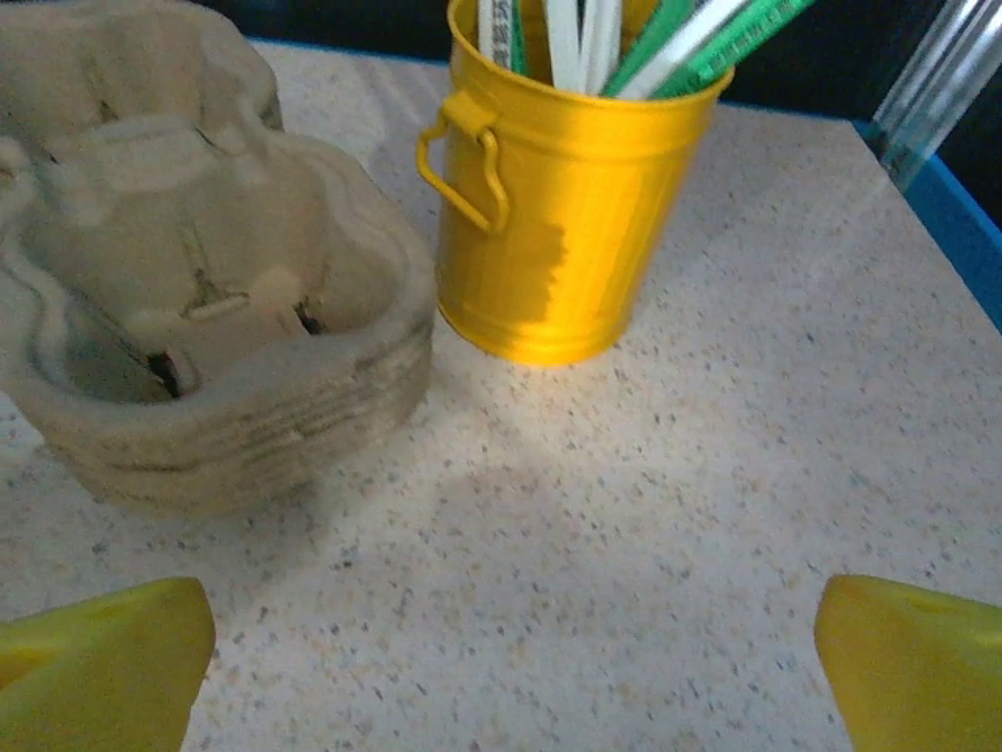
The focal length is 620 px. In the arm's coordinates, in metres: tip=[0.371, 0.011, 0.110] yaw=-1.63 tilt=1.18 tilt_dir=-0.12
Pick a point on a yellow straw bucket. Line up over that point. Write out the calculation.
Yellow straw bucket: pixel (572, 206)
Going straight down, the gripper lands at: (457, 740)
Gap right in the image ≈ 0.023 m
Gap up in the image ≈ 0.135 m
Image right, in the arm's axes = (cos(yaw), sin(yaw)) = (cos(-1.63), sin(-1.63)) = (-0.059, -0.998)
Image up, in the arm's axes = (-sin(yaw), cos(yaw)) = (0.998, -0.059)
Move = gap right × image right + gap up × image up = 0.023 × (-0.059, -0.998) + 0.135 × (0.998, -0.059) = (0.133, -0.031) m
New position = tip + move = (0.371, 0.011) + (0.133, -0.031) = (0.504, -0.020) m
Length of the move = √(0.133² + (-0.031)²) = 0.137 m
Lined up before moving (within 0.02 m)? 0.137 ≥ 0.02, so no
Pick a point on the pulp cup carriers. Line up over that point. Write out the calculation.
Pulp cup carriers: pixel (205, 347)
Going straight down, the gripper lands at: (457, 740)
Gap right in the image ≈ -0.087 m
Gap up in the image ≈ 0.098 m
Image right, in the arm's axes = (cos(yaw), sin(yaw)) = (cos(-1.63), sin(-1.63)) = (-0.059, -0.998)
Image up, in the arm's axes = (-sin(yaw), cos(yaw)) = (0.998, -0.059)
Move = gap right × image right + gap up × image up = -0.087 × (-0.059, -0.998) + 0.098 × (0.998, -0.059) = (0.103, 0.081) m
New position = tip + move = (0.371, 0.011) + (0.103, 0.081) = (0.474, 0.092) m
Length of the move = √(0.103² + 0.081²) = 0.131 m
Lined up before moving (within 0.02 m)? 0.131 ≥ 0.02, so no
